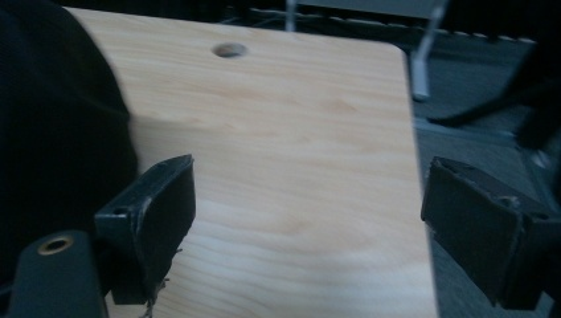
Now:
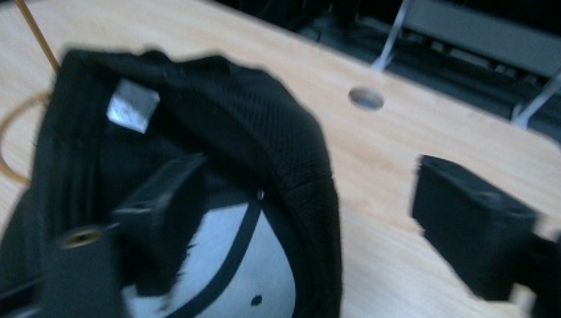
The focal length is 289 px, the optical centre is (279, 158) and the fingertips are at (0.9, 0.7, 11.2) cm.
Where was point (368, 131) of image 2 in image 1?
[231, 74]
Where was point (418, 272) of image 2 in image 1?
[278, 163]
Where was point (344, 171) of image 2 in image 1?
[208, 107]
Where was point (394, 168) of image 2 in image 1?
[258, 95]
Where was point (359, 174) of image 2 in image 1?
[222, 106]
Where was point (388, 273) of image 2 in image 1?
[250, 171]
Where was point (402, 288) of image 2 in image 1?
[264, 179]
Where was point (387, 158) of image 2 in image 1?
[249, 89]
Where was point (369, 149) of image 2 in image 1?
[232, 86]
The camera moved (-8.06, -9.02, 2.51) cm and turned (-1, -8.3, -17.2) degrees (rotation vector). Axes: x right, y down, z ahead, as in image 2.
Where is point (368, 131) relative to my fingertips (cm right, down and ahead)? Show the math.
In image 1: (231, 74)
Lens distortion: small
Corrected for the turn = (231, 74) rotated by (1, 8.3, 17.2) degrees = (300, 65)
Shift in x = 300 - 368 = -68 px
Pixels from centre = 300 - 279 = 21 px
Depth = (focal length · move right - pixels from centre · move ahead) / shift = (289 · (-8.06) - 21 · 2.51) / (-68) = (-2329.34 - 52.71) / (-68) = -2382.05 / (-68) = 35.0 cm
Right of the camera = (x - centre x) · depth / focal length = (368 - 279) · 35.0 / 289 = 10.8 cm
Down from the camera = (y - centre y) · depth / focal length = (131 - 158) · 35.0 / 289 = -3.3 cm
Offset = (right, down, depth) - fingertips = (10.8, -3.3, 35.0) - (0.9, 0.7, 11.2) = (9.9, -4.0, 23.8) cm
Between the fingers? no
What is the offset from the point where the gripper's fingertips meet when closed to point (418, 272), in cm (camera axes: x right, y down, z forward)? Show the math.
In image 1: (278, 163)
Lens distortion: small
Corrected for the turn = (278, 163) rotated by (1, 8.3, 17.2) degrees = (319, 164)
Shift in y = 164 - 272 = -108 px
Pixels from centre = 164 - 158 = 6 px
Depth = (focal length · move down - pixels from centre · move ahead) / shift = (289 · (-9.02) - 6 · 2.51) / (-108) = (-2606.78 - 15.06) / (-108) = -2621.84 / (-108) = 24.3 cm
Right of the camera = (x - centre x) · depth / focal length = (418 - 279) · 24.3 / 289 = 11.7 cm
Down from the camera = (y - centre y) · depth / focal length = (272 - 158) · 24.3 / 289 = 9.6 cm
Offset = (right, down, depth) - fingertips = (11.7, 9.6, 24.3) - (0.9, 0.7, 11.2) = (10.8, 8.9, 13.1) cm
Between the fingers? no
